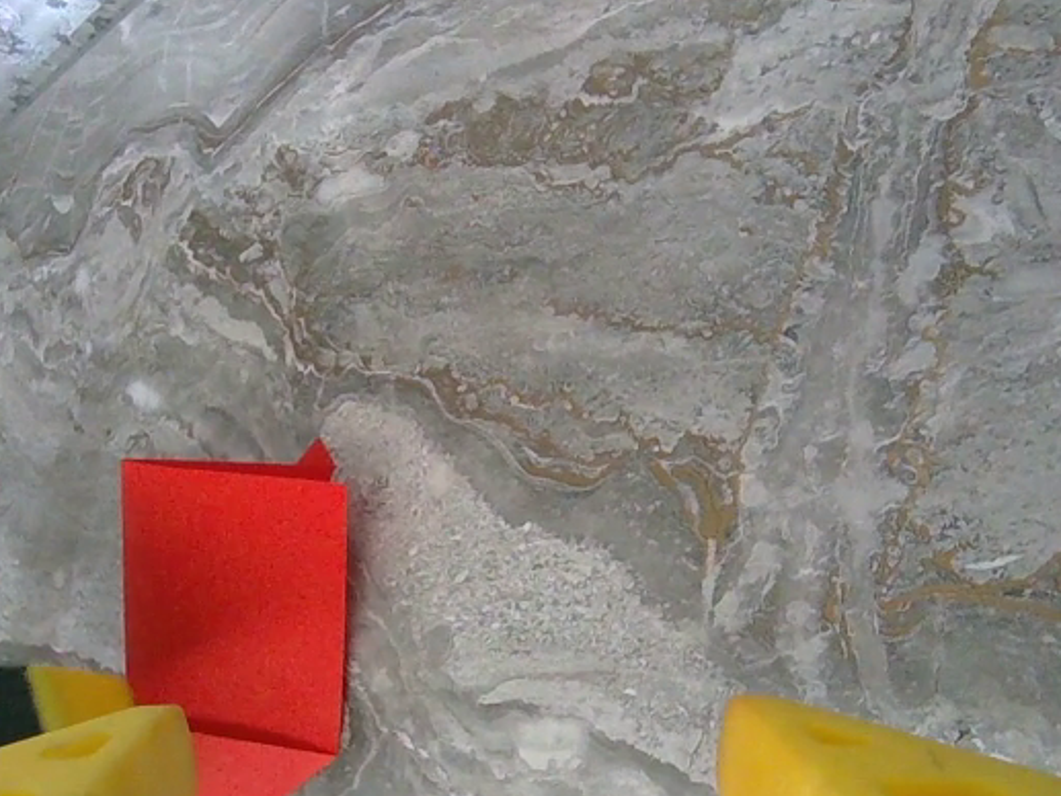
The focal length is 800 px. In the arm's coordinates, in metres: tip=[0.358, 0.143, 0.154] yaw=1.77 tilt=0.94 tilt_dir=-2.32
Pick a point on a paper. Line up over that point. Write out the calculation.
Paper: pixel (230, 591)
Where the gripper would land: (804, 692)
Gap right in the picture ≈ -0.183 m
Gap up in the picture ≈ 0.036 m
Picture right, in the arm's axes = (cos(yaw), sin(yaw)) = (cos(1.77), sin(1.77)) = (-0.198, 0.980)
Picture up, in the arm's axes = (-sin(yaw), cos(yaw)) = (-0.980, -0.198)
Move = gap right · picture right + gap up · picture up = -0.183 · (-0.198, 0.980) + 0.036 · (-0.980, -0.198) = (0.001, -0.186) m
Goal = tip + move = (0.358, 0.143) + (0.001, -0.186) = (0.359, -0.043) m
Length of the move = √(0.001² + (-0.186)²) = 0.186 m
Lined up before moving (within 0.02 m)? 0.186 ≥ 0.02, so no
